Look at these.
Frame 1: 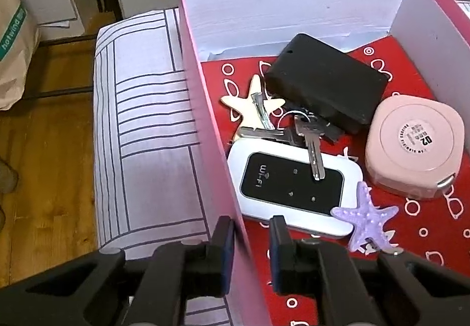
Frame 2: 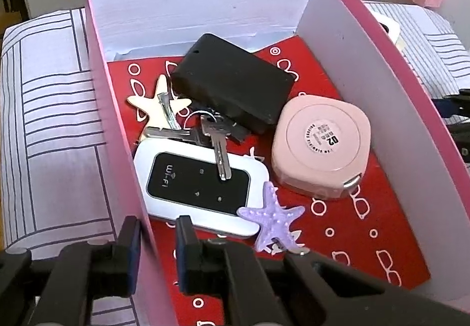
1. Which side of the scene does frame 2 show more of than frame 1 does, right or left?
right
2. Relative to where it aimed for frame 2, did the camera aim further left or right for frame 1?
left
